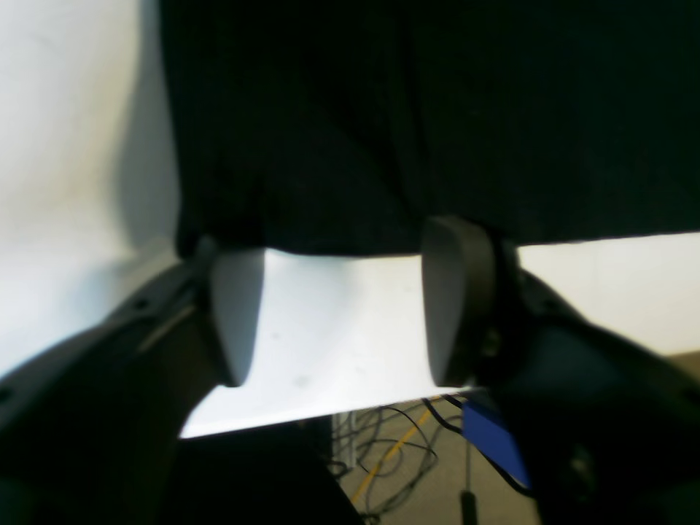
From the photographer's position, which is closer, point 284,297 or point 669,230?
point 284,297

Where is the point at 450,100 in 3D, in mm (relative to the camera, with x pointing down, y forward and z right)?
(-56, 138, 35)

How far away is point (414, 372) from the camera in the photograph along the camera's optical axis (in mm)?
140

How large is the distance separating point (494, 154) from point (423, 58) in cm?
4.3

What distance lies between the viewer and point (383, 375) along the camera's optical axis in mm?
135

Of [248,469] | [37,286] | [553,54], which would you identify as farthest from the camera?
[248,469]

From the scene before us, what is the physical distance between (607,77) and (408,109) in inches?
3.89

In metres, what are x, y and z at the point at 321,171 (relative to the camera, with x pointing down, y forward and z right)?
(-0.028, 0.122, -0.009)

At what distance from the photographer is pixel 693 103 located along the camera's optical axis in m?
0.187

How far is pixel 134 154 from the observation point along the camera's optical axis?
10.5cm

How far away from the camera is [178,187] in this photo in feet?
0.360

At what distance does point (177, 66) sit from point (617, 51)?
17.5 centimetres

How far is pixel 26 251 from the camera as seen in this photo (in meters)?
0.098

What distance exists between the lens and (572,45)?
0.158 metres

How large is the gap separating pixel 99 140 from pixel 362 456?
97.8 centimetres

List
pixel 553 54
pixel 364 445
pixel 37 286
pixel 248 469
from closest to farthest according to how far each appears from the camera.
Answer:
pixel 37 286, pixel 553 54, pixel 248 469, pixel 364 445

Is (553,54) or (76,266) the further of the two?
(553,54)

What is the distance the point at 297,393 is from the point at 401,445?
91.5cm

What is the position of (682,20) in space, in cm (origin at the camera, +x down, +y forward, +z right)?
(-11.3, 18.2, 15.5)

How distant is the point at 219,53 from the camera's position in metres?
0.110

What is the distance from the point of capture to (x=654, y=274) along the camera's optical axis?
18.5 centimetres

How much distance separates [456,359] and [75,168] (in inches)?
4.10
